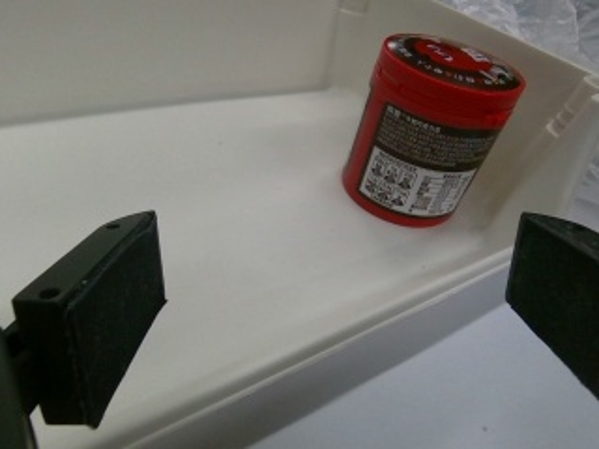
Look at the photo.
Which of the two, the surface at [558, 423] or the surface at [573, 79], is further from the camera? Tell me briefly. I think the surface at [573, 79].
Looking at this photo, is the surface at [334, 111] or the surface at [96, 253] farther from where the picture was taken? Tell me briefly. It's the surface at [334, 111].
Camera-to-surface at [427, 227] range? Answer in mm. Tell me briefly. Somewhere near 209 mm.
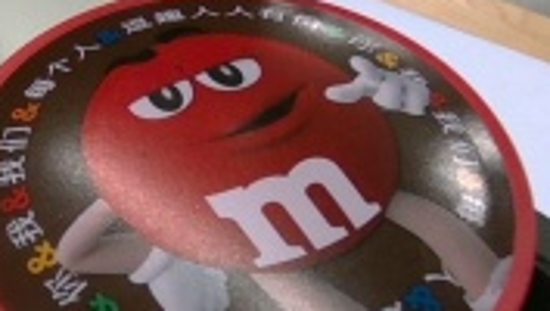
Which of the two, the surface at [424, 206] or the surface at [442, 54], is further from the camera? Tell me briefly. I think the surface at [442, 54].
Looking at this photo, is the surface at [539, 191] or the surface at [234, 60] farther from where the picture was taken? Tell me briefly. It's the surface at [539, 191].
Camera-to-surface at [17, 104] range? Answer in mm. Tell me briefly. Somewhere near 84 mm.
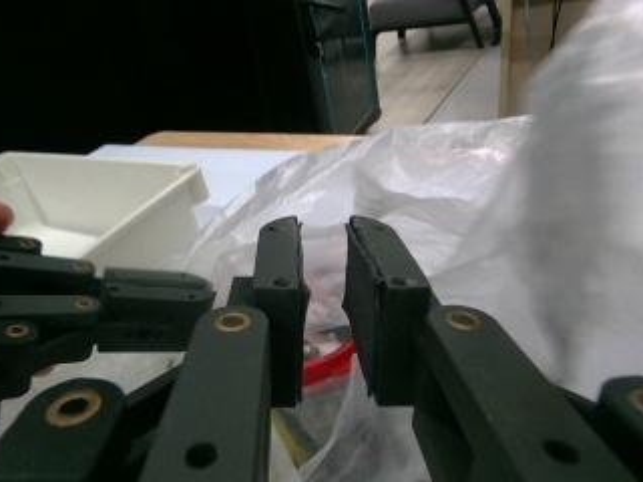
Which of the two, the surface at [404, 119] or the surface at [451, 350], is further from the camera? Tell me briefly. I think the surface at [404, 119].
Looking at this photo, is the surface at [445, 320] or the surface at [322, 81] farther from where the picture was taken? Tell me briefly. It's the surface at [322, 81].
Camera-to-surface at [473, 25] range? Answer in mm. Tell me briefly. Somewhere near 2903 mm.
